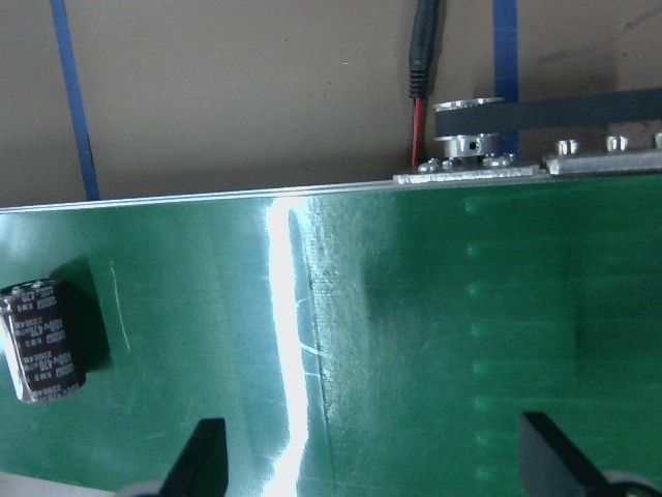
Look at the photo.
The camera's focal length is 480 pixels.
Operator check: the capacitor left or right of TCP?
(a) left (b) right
(a) left
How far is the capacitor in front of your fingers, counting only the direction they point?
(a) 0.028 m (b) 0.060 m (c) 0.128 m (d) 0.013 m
(b) 0.060 m
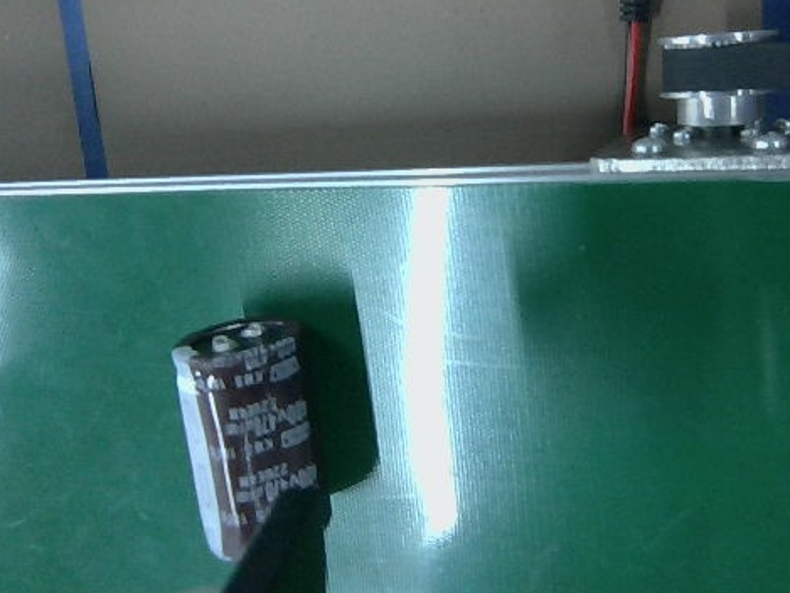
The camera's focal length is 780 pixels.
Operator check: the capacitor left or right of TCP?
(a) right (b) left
(b) left
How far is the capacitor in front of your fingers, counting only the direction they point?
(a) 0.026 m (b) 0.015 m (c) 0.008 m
(a) 0.026 m
